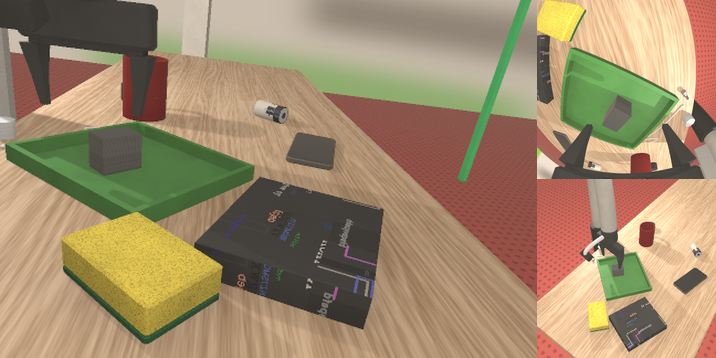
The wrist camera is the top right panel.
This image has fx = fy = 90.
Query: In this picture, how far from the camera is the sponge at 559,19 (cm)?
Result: 9.6cm or so.
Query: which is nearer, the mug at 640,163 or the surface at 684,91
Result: The surface at 684,91 is nearer the lens.
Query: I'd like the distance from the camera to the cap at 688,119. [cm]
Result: I'd say 17.8cm.
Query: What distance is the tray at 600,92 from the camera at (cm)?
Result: It's roughly 17.8cm from the lens.
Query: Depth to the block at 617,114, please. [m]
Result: Its depth is about 0.143m.
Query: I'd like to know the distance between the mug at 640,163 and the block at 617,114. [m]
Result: Somewhere around 0.224m.
